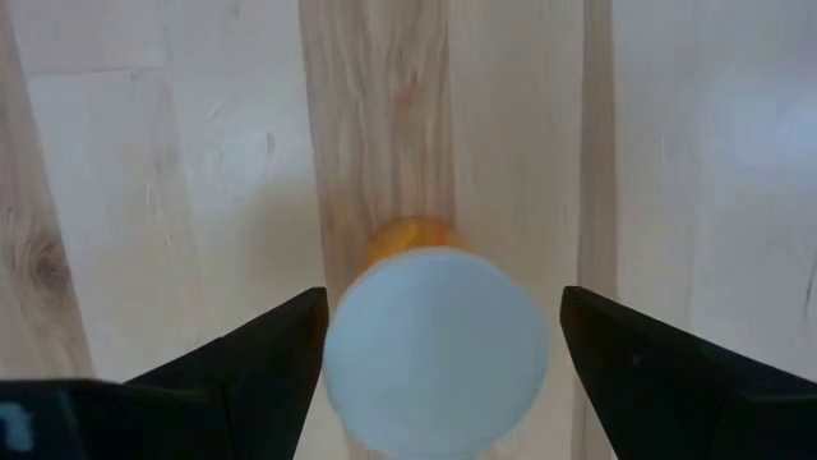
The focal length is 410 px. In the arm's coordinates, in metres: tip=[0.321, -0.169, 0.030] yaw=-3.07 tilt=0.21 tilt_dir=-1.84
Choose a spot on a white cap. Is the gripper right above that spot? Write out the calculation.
White cap: pixel (437, 352)
Where the gripper would land: (449, 306)
Error right in the image ≈ -0.007 m
Error up in the image ≈ 0.001 m
Image right, in the arm's axes = (cos(yaw), sin(yaw)) = (cos(-3.07), sin(-3.07)) = (-0.997, -0.072)
Image up, in the arm's axes = (-sin(yaw), cos(yaw)) = (0.072, -0.997)
Move = error right × image right + error up × image up = -0.007 × (-0.997, -0.072) + 0.001 × (0.072, -0.997) = (0.007, 0.000) m
Goal = tip + move = (0.321, -0.169) + (0.007, 0.000) = (0.328, -0.169) m
Distance to move = √(0.007² + 0.000²) = 0.007 m
Lined up (within 0.02 m)? 0.007 < 0.02, so yes
